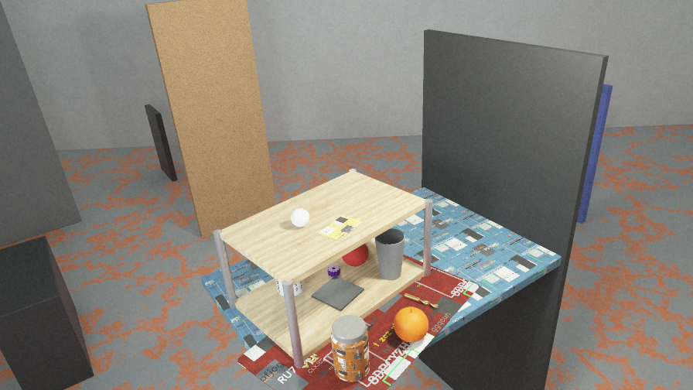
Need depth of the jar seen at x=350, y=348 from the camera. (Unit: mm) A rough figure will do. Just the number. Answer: 861
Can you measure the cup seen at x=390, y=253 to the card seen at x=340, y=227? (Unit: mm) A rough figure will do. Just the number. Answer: 161
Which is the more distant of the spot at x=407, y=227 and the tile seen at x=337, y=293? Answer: spot at x=407, y=227
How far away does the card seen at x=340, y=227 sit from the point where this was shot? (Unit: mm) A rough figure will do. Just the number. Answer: 1006
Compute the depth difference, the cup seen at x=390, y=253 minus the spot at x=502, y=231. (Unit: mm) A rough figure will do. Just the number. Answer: -232
